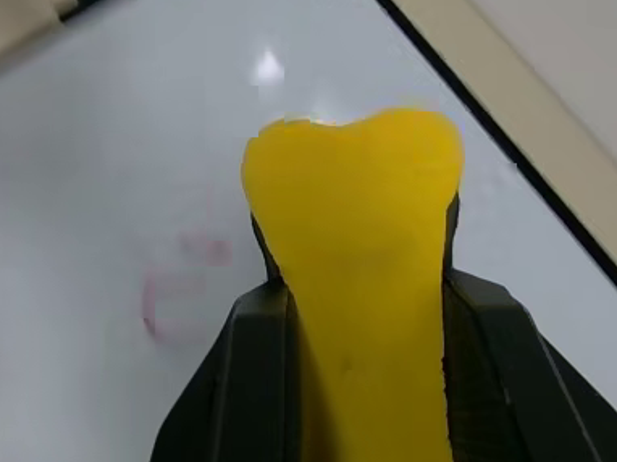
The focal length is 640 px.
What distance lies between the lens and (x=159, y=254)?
0.665 feet

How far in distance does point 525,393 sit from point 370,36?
0.175 m

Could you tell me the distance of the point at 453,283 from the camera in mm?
92

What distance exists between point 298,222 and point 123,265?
12.2 centimetres

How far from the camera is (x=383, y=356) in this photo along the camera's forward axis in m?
0.089

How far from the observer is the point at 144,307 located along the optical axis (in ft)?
0.654

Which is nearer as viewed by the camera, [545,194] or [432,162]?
[432,162]

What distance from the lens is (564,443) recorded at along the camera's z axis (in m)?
0.063

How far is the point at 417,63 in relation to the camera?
0.218 metres

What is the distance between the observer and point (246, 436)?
0.064 metres

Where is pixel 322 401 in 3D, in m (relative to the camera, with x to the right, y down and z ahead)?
(0.002, 0.024, 0.088)

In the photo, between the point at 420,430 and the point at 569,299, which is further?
the point at 569,299

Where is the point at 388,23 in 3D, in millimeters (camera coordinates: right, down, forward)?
(28, -72, 223)

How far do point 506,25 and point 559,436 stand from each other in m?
0.190

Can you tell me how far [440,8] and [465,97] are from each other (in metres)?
0.035

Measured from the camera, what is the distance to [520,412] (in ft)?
0.213

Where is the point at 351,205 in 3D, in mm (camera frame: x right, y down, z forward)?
(6, -4, 96)

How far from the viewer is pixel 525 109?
0.700 ft

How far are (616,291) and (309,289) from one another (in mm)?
137

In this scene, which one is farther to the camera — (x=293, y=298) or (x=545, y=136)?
(x=545, y=136)
